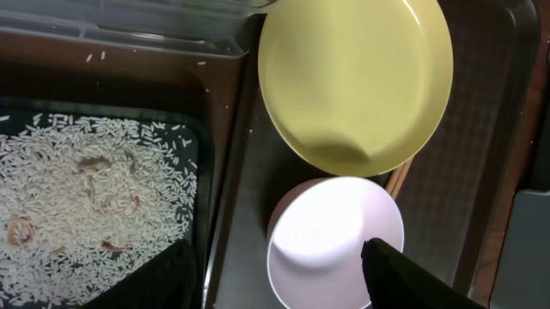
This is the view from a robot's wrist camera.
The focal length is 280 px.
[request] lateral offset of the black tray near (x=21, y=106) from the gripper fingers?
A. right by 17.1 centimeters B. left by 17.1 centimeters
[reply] B.
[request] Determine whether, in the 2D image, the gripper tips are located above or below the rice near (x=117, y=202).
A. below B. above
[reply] A.
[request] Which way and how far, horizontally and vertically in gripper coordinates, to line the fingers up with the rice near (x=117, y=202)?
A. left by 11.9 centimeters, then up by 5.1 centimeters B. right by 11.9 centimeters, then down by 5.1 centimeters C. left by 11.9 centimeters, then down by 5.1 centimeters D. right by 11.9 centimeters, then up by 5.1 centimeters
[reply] C.
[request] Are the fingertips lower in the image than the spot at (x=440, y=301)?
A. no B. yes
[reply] A.
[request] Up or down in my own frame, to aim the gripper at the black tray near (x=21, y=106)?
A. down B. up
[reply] B.
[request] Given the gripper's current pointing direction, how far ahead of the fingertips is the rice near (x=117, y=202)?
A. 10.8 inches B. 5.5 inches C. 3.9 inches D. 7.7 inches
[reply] C.
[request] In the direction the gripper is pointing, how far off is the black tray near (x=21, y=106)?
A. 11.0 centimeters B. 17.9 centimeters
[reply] A.
